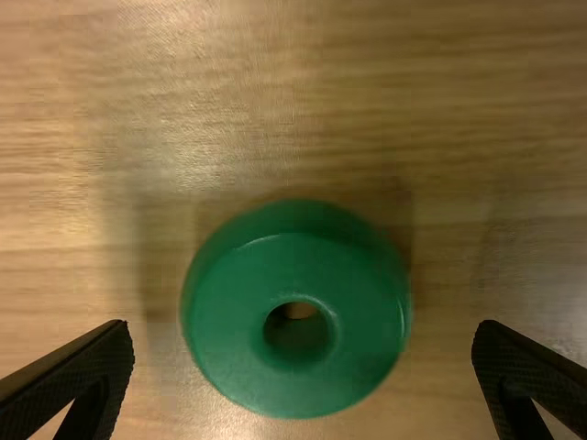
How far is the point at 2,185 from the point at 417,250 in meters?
0.11

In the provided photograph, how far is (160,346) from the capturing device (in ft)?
0.35

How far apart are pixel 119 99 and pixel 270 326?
6.7cm

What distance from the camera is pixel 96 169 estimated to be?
91 mm

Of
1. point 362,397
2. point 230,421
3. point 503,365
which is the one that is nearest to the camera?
point 503,365

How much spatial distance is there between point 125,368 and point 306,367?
0.04 meters

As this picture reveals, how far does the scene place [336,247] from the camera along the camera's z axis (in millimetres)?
79

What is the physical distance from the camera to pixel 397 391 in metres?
0.12

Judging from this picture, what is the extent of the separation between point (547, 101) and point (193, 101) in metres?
0.09

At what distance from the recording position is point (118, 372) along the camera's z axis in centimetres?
7.5

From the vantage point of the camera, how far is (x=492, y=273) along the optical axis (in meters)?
0.10

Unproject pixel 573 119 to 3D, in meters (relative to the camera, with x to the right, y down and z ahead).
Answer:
(0.070, -0.025, 0.089)

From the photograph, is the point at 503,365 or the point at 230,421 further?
the point at 230,421

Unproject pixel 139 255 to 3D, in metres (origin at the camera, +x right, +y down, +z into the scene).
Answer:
(-0.043, 0.010, 0.099)

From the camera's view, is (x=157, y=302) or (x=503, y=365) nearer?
(x=503, y=365)

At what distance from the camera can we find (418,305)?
105 millimetres

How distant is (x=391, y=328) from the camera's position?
0.277 ft

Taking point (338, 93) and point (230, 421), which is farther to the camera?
point (230, 421)

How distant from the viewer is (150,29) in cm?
8.2

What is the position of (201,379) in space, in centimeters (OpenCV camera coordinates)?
(-3.0, 5.1, 11.2)

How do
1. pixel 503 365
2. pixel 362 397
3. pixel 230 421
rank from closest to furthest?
pixel 503 365 < pixel 362 397 < pixel 230 421

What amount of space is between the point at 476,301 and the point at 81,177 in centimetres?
11.5

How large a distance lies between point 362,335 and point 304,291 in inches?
0.71
